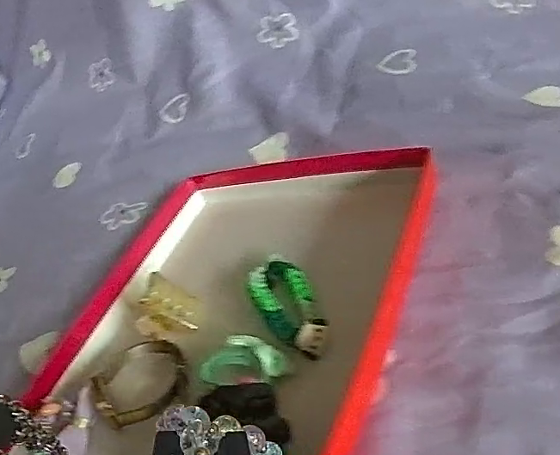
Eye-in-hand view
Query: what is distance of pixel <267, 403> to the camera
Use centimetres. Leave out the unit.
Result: 21.9
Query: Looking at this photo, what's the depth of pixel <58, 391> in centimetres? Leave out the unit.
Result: 31.5
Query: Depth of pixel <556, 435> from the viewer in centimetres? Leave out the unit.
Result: 19.1
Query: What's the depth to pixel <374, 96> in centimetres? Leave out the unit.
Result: 43.9
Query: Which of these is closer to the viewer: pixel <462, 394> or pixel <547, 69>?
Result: pixel <462, 394>
